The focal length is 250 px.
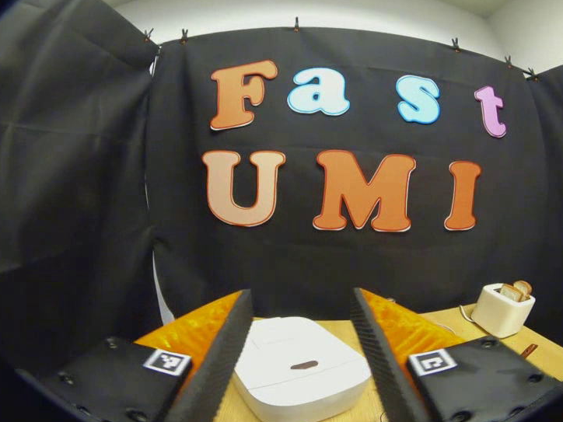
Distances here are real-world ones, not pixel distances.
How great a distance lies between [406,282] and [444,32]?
154.3 centimetres

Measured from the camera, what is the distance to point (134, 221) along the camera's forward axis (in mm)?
909

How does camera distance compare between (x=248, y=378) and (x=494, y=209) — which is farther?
(x=494, y=209)

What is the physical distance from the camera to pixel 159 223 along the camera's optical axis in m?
0.997

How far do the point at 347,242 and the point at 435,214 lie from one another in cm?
36.8

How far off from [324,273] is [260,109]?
0.752 meters

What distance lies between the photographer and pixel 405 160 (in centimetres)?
81.9

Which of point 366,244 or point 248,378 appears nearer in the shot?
point 248,378

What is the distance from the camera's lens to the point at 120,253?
822 mm

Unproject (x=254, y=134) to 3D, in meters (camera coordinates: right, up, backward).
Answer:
(-0.105, 0.328, -0.896)

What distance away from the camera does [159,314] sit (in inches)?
40.56

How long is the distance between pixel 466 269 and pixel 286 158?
929mm

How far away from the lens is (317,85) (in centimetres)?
84.4

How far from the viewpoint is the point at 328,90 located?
0.841 metres

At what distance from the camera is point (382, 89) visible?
807 mm

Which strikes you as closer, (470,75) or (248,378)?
(248,378)

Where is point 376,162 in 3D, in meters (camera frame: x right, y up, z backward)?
(0.344, 0.195, -0.838)
